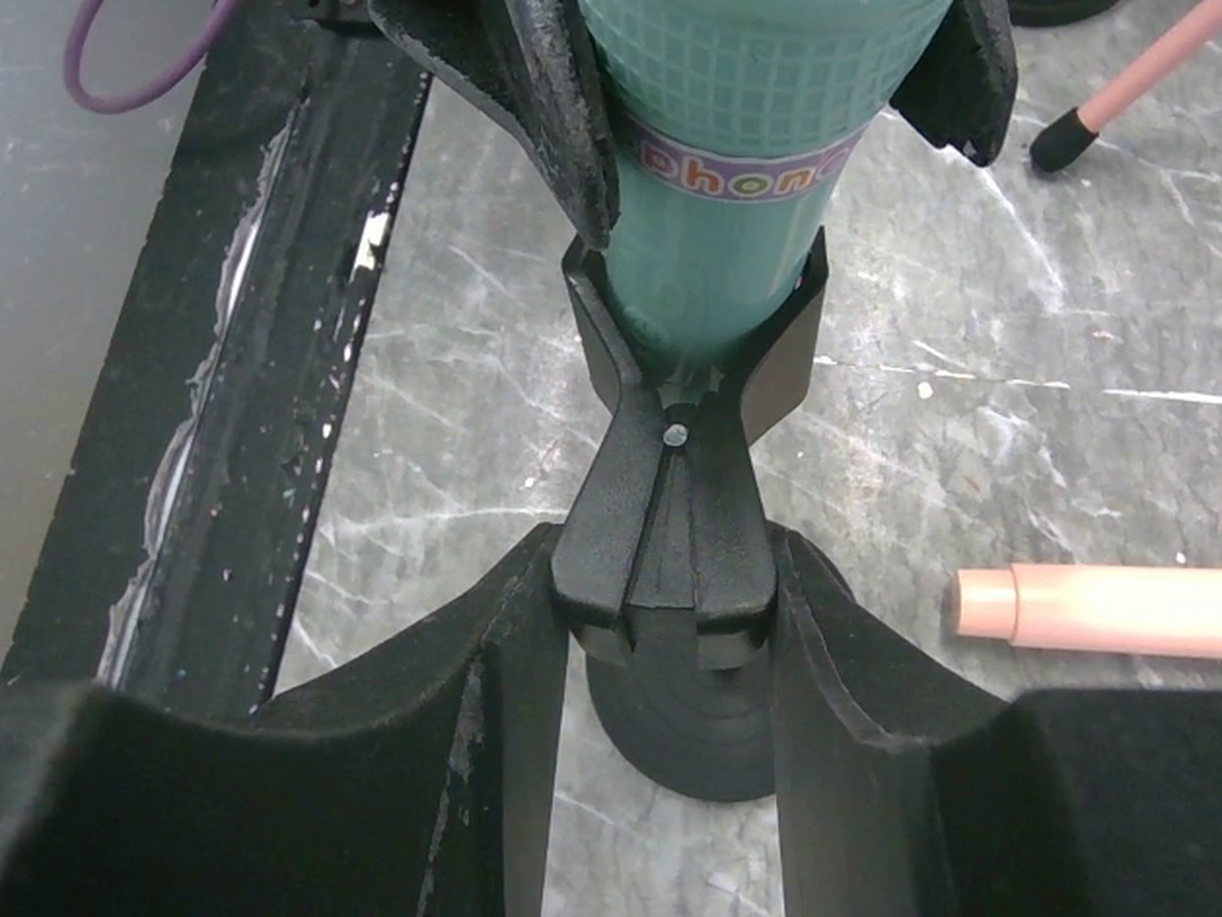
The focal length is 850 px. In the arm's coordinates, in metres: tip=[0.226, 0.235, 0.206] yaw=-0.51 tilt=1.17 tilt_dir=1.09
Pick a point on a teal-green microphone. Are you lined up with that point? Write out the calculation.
Teal-green microphone: pixel (757, 69)
Where the gripper would land if lowered straight down: (669, 551)
Gap right in the image ≈ 0.017 m
Gap up in the image ≈ 0.033 m
Image right, in the arm's axes = (cos(yaw), sin(yaw)) = (cos(-0.51), sin(-0.51)) = (0.873, -0.488)
Image up, in the arm's axes = (-sin(yaw), cos(yaw)) = (0.488, 0.873)
Move = gap right × image right + gap up × image up = 0.017 × (0.873, -0.488) + 0.033 × (0.488, 0.873) = (0.031, 0.021) m
New position = tip + move = (0.226, 0.235) + (0.031, 0.021) = (0.257, 0.256) m
Length of the move = √(0.031² + 0.021²) = 0.037 m
Lined up (within 0.02 m)? 0.037 ≥ 0.02, so no
